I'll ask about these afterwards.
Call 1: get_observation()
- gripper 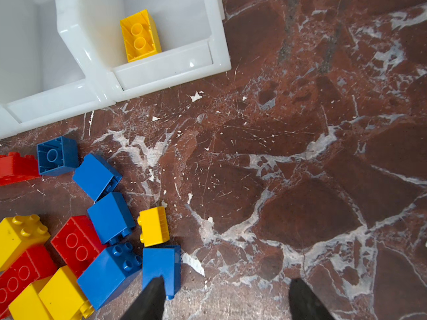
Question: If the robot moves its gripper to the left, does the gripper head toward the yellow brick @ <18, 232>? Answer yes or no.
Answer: Yes.

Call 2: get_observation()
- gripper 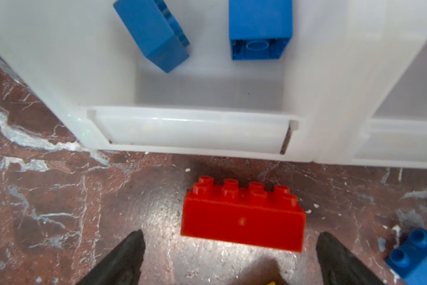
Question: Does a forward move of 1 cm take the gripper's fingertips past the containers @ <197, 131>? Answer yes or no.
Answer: No.

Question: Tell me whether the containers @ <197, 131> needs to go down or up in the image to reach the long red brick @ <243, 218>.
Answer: Down.

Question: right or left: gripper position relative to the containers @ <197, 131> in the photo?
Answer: Right.

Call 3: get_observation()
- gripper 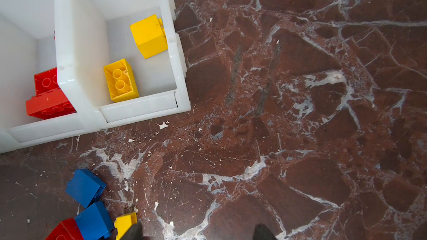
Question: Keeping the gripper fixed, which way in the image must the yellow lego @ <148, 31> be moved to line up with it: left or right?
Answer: Right.

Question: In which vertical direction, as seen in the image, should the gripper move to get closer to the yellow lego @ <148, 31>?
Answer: Up.

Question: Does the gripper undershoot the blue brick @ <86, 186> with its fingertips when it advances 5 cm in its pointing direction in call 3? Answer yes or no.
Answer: Yes.

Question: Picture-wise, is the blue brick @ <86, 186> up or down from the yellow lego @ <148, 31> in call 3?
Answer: Down.

